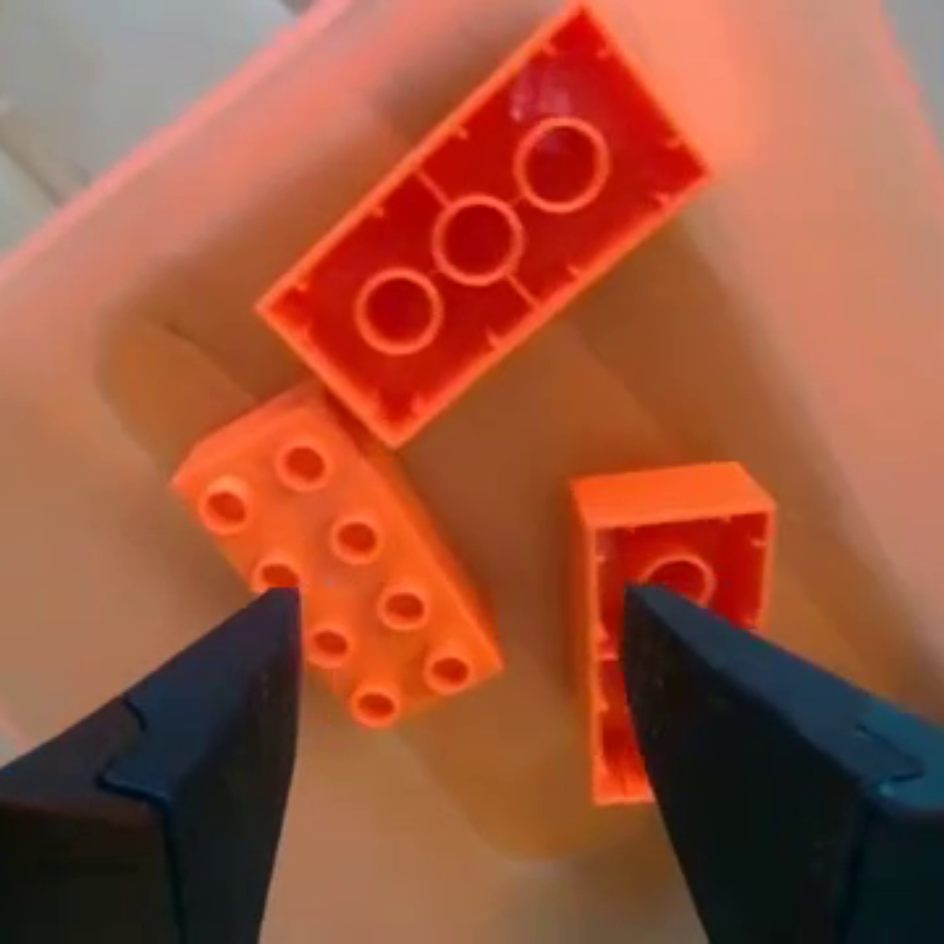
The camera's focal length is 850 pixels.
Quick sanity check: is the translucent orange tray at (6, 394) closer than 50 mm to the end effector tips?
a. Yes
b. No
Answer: b. No
